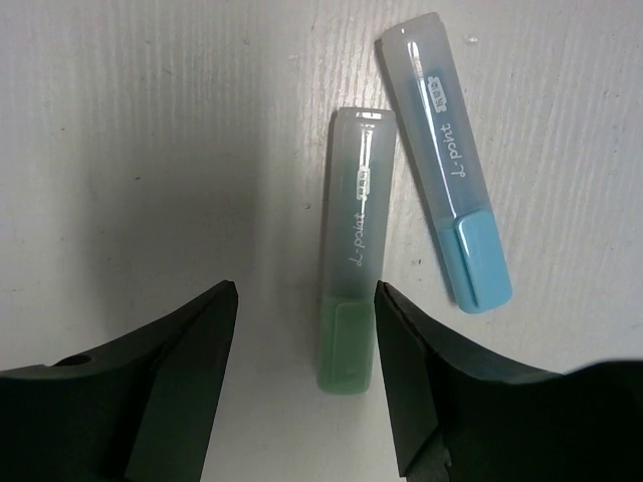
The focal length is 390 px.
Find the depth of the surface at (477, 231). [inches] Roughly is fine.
6 in
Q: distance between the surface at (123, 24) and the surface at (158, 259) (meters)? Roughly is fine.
0.09 m
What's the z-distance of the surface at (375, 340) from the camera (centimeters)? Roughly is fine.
17 cm
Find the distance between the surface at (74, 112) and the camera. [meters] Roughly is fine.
0.14 m
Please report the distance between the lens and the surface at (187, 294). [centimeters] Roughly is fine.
16 cm
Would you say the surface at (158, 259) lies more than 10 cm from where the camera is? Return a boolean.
true
